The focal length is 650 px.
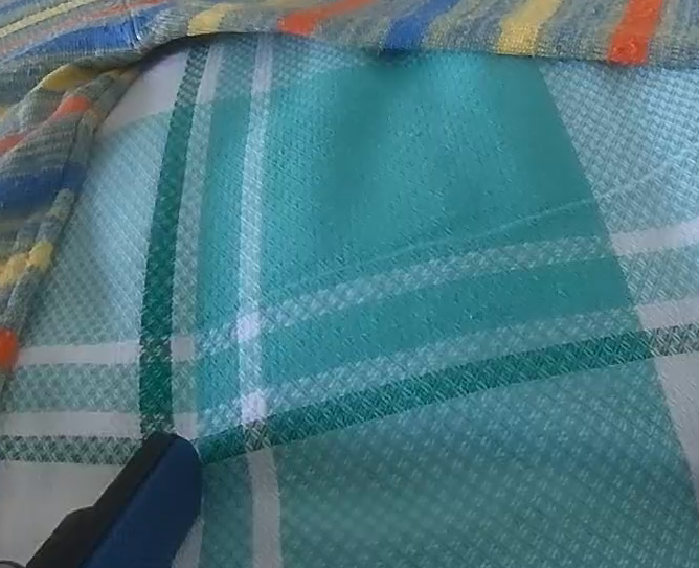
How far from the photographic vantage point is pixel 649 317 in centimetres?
10.7

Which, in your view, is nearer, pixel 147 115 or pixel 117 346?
pixel 117 346

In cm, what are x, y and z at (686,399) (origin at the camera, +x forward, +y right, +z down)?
(9.6, 5.6, 2.0)

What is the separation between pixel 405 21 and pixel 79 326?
121 millimetres

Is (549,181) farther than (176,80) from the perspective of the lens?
No

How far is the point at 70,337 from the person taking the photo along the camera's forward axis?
136mm

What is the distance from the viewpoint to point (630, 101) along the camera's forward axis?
140 mm

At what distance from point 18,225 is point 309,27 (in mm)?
101

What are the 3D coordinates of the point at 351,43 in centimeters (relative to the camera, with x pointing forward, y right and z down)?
(17.3, -0.1, -6.7)

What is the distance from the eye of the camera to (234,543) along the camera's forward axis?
10.0 centimetres

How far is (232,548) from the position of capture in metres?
0.100

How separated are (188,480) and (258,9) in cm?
14.7

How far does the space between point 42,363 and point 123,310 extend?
0.023m

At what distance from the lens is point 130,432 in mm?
118

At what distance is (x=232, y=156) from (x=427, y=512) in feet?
0.334

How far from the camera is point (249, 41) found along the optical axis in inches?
7.53

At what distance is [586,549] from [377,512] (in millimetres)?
33

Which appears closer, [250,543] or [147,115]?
[250,543]

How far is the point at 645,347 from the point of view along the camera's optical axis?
0.104 meters

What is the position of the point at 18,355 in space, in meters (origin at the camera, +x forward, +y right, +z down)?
(0.136, -0.078, 0.017)

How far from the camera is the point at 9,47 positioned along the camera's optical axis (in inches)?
9.23

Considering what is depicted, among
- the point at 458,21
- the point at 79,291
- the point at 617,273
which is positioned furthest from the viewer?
the point at 458,21

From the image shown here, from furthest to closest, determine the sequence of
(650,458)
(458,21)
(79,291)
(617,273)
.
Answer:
1. (458,21)
2. (79,291)
3. (617,273)
4. (650,458)
